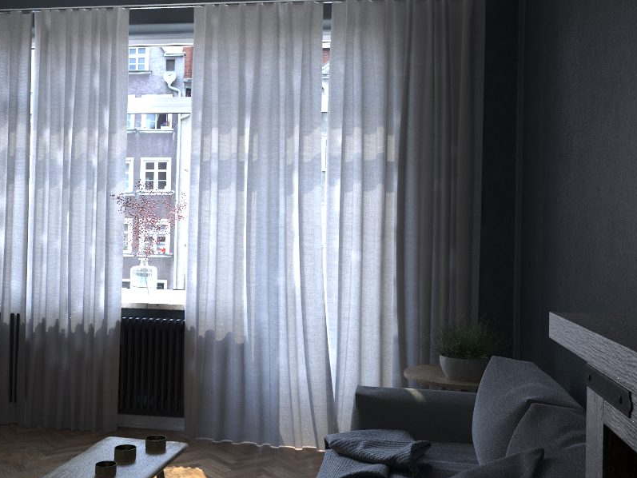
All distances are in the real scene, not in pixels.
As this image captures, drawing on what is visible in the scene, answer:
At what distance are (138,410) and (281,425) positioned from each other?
104 cm

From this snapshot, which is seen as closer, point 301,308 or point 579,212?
point 579,212

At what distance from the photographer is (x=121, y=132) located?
459 cm

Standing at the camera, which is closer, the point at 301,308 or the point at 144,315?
the point at 301,308

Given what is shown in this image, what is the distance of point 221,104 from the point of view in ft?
14.6

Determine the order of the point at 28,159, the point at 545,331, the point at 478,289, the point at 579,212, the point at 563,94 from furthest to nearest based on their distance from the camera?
1. the point at 28,159
2. the point at 478,289
3. the point at 545,331
4. the point at 563,94
5. the point at 579,212

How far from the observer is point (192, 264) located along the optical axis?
14.8 feet

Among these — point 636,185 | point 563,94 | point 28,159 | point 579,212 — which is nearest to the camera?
point 636,185

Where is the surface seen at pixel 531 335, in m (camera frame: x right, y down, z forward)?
(1.14, 0.52, 3.88)

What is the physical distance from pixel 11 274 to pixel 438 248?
282 centimetres

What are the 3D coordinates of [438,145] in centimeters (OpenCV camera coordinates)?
(73, -57, 433)

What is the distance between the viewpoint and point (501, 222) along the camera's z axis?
176 inches

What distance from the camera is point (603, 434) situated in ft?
3.13

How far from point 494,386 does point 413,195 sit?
180 centimetres

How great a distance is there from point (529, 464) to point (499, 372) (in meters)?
1.09

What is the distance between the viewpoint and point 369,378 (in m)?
4.35

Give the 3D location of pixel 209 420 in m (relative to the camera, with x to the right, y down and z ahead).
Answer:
(-0.69, 1.15, 4.50)

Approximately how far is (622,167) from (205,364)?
9.69ft

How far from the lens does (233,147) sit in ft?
14.8

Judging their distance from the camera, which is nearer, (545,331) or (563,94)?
(563,94)

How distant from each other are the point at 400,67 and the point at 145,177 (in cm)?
193

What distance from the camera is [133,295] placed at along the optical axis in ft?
15.5

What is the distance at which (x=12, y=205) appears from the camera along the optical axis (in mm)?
4659
